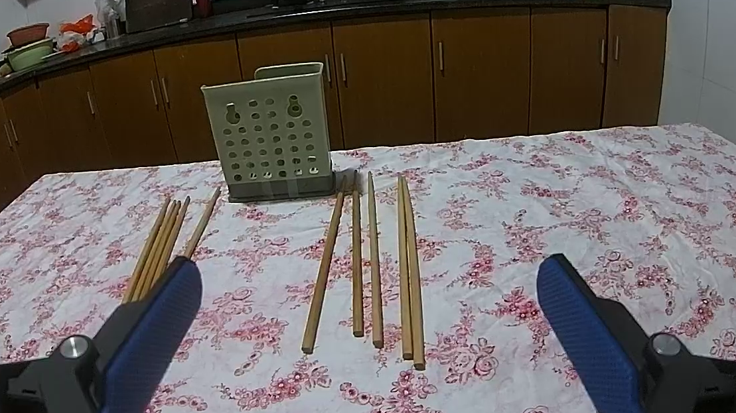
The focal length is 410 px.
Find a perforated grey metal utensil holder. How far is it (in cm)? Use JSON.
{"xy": [267, 124], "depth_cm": 43.7}
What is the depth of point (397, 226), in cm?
40.4
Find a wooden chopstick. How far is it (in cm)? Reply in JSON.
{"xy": [338, 211], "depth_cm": 43.5}
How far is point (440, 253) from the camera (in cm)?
36.0
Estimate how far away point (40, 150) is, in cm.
155.3
